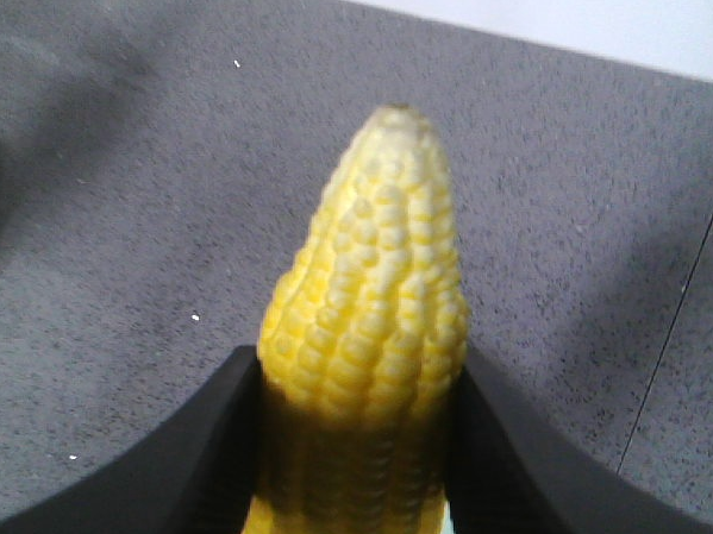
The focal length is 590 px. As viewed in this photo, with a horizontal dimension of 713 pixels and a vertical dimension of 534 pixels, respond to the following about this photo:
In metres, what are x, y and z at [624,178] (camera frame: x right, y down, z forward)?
(0.193, -0.064, 0.426)

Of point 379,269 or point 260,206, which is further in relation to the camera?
point 260,206

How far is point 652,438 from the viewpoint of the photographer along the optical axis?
1.176 feet

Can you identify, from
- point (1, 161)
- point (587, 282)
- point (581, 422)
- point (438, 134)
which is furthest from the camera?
point (1, 161)

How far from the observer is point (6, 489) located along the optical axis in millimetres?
436

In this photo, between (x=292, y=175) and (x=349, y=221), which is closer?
(x=349, y=221)

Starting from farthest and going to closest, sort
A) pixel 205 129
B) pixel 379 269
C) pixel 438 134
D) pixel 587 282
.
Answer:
pixel 205 129 > pixel 438 134 > pixel 587 282 > pixel 379 269

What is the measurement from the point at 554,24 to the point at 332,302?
17.62 inches

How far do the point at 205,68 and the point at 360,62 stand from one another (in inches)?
6.09

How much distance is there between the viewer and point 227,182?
50.3cm

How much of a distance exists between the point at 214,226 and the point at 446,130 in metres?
0.206

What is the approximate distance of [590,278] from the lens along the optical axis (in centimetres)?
40.4

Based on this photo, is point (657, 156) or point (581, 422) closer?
point (581, 422)

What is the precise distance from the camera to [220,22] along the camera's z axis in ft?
1.924

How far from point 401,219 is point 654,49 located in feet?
1.431

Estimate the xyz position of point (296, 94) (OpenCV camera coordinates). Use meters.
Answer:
(-0.053, -0.156, 0.526)

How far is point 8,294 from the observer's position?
506 mm

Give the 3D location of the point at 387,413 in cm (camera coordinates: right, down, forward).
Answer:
(0.5, 2.5, 10.2)

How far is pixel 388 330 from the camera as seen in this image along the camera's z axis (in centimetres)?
9.9

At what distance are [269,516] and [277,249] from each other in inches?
14.23

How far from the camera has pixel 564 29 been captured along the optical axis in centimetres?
46.5

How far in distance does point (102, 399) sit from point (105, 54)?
36.3 centimetres

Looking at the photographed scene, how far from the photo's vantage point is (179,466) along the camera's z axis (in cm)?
7.5
